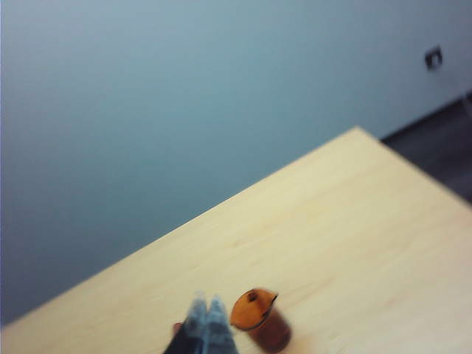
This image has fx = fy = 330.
which direction should the robot hand go, and how much, to face the amber cup straight on
Right: 2.4 cm, then down: 30.9 cm.
The amber cup: how far in front of the fingers, along the direction the hand points?
22.2 cm.
